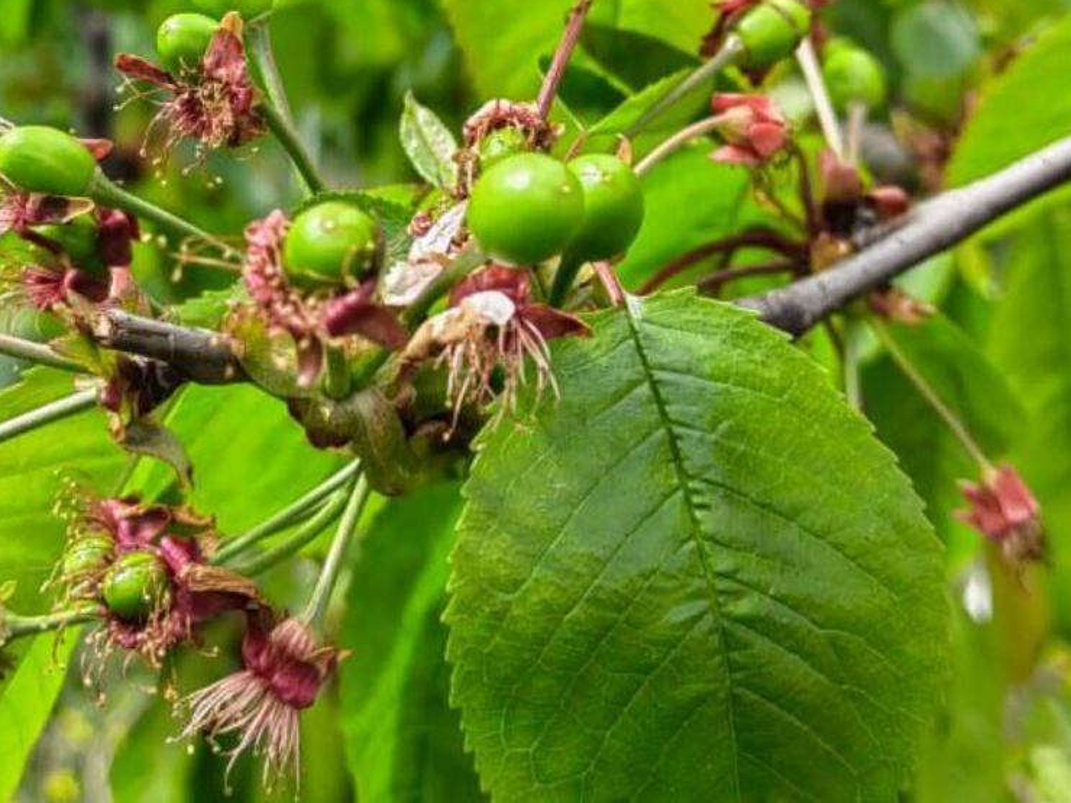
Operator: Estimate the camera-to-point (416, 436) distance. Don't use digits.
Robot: Twenty-one centimetres
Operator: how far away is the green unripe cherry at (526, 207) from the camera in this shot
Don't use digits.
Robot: Nineteen centimetres
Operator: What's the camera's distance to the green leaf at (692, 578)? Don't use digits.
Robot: Twenty centimetres
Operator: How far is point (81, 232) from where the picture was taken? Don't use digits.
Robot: Twenty-one centimetres
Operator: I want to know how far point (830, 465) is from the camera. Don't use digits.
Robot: Twenty centimetres
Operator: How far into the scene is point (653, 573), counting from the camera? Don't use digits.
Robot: Twenty centimetres
